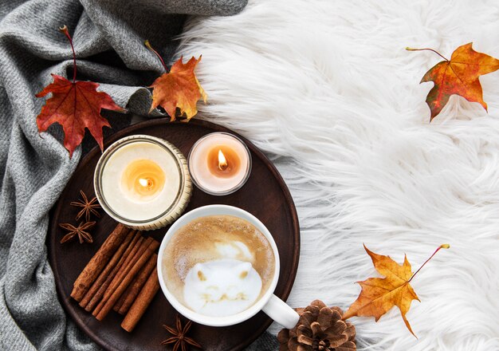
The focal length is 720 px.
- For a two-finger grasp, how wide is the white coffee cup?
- ~3.6 in
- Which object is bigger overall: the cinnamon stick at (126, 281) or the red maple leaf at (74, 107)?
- the red maple leaf
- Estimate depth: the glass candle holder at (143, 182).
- ~23.1 in
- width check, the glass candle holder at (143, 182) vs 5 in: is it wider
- nope
